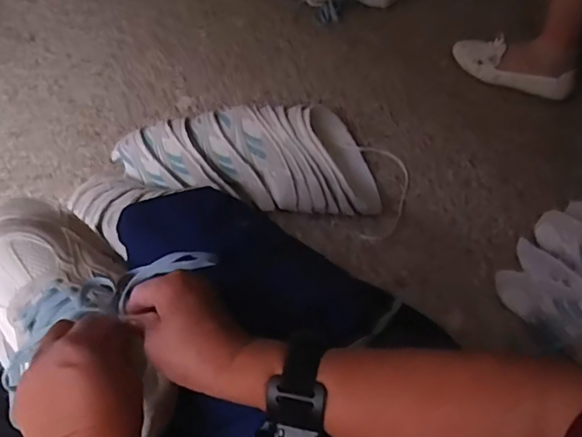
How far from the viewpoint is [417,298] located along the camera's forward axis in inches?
35.08

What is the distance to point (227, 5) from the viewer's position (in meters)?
1.217

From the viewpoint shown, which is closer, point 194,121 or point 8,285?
point 8,285

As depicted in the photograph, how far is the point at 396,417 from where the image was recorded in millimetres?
301

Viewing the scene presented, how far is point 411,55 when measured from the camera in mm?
1137

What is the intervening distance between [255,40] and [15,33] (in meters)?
0.556

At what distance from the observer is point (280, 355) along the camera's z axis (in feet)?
1.095

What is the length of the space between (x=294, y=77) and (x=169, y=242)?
732mm

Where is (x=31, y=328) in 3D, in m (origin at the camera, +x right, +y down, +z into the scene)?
(-0.208, 0.088, 0.407)

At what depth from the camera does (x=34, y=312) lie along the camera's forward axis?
1.342 feet

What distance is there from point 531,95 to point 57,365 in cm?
101.1

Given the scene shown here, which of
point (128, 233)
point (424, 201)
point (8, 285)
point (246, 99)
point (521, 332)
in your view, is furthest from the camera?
point (246, 99)

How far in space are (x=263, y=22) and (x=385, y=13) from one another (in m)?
0.284

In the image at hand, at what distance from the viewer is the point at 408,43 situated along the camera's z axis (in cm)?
116.2

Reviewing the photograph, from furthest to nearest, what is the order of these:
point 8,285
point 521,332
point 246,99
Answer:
1. point 246,99
2. point 521,332
3. point 8,285

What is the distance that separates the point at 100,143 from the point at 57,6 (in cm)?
43.0

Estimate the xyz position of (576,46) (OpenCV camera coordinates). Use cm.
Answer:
(52.5, -31.8, 99.3)

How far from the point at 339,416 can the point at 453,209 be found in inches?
28.14

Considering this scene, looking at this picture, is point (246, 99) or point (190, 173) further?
point (246, 99)

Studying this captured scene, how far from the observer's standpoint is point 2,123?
105.8cm

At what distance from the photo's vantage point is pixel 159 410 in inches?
15.85

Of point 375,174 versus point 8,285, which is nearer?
point 8,285

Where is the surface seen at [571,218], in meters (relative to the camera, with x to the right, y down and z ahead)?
(0.443, 0.001, 0.852)
